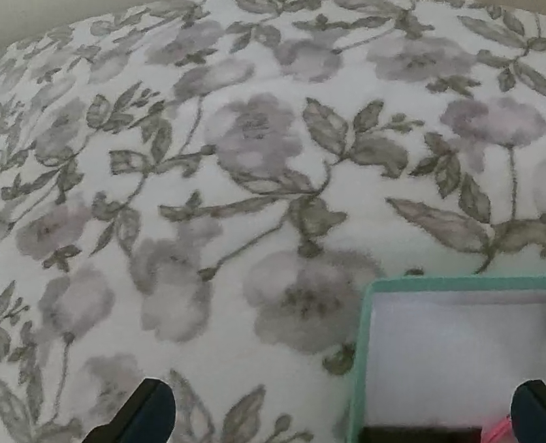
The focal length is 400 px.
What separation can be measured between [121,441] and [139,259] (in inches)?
6.40

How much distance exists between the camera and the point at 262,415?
0.571 ft

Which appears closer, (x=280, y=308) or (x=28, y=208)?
(x=280, y=308)

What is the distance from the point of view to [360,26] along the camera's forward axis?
295mm

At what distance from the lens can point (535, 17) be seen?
26.7 cm

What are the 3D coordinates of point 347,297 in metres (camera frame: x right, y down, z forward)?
(0.036, 0.037, 0.192)

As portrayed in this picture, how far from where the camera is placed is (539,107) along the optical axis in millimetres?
218

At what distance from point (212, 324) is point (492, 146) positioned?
7.48 inches

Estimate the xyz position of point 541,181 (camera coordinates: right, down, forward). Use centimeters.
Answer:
(15.2, -2.8, 19.3)

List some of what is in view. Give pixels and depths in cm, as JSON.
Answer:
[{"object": "floral cover", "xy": [212, 213], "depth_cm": 23.3}]

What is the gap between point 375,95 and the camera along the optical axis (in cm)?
25.1

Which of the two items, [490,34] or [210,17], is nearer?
[490,34]

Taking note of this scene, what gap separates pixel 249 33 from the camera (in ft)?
1.06

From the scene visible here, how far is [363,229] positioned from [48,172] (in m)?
0.27

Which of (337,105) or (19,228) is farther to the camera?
(19,228)

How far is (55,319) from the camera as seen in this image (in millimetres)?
231

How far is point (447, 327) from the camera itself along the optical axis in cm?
16.8

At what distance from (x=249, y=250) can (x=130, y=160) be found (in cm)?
12.7
